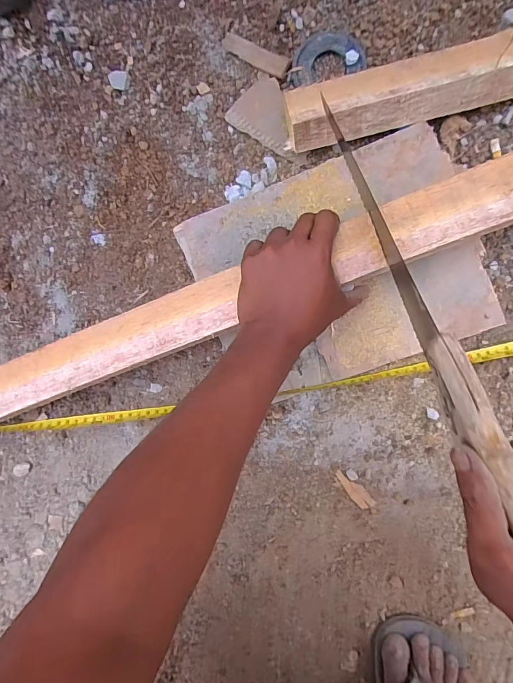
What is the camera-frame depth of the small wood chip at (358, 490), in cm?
46.7
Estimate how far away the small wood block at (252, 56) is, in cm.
46.8
